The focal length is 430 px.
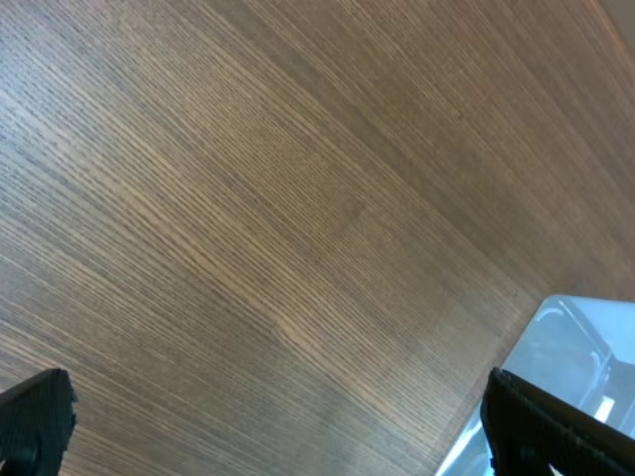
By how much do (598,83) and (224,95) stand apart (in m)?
0.324

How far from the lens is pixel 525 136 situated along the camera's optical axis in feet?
1.123

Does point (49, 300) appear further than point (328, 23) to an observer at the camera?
No

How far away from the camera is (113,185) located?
8.32 inches

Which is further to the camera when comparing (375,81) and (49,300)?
(375,81)

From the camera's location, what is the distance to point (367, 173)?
10.99 inches

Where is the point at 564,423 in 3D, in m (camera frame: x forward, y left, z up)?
(0.073, -0.040, -0.030)

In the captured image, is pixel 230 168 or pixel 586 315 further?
pixel 586 315

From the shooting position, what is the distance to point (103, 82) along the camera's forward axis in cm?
20.8

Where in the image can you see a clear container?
(610, 351)

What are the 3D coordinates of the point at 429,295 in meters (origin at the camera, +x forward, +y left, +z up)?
(0.305, -0.076, -0.040)

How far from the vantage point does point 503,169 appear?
33.3cm

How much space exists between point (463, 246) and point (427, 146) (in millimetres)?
77

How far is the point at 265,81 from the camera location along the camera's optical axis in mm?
246

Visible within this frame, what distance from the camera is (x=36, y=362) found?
197 millimetres

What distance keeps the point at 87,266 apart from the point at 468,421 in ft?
0.931

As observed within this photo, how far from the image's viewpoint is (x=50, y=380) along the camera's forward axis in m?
0.083

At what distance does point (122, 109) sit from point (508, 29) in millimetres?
283
